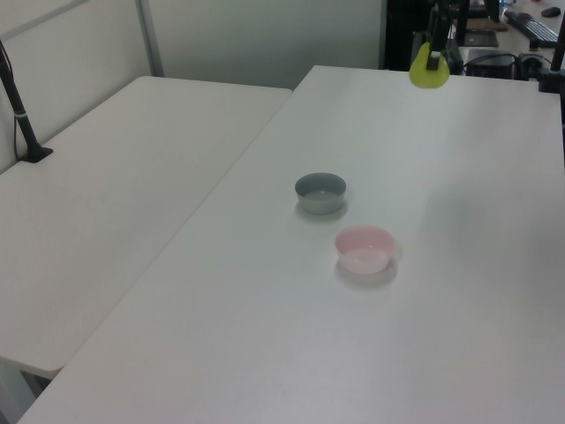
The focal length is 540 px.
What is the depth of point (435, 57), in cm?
104.8
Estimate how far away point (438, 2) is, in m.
1.00
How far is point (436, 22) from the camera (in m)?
0.99
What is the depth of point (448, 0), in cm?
99.8
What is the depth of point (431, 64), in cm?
105.5
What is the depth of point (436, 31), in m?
1.00
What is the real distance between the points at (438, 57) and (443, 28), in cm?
6.9
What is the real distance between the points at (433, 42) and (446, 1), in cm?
7.6
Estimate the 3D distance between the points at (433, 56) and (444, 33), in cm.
5.7
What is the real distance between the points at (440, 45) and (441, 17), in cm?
5.1
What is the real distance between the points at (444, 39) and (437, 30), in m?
0.02
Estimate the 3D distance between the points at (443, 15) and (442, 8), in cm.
1.3
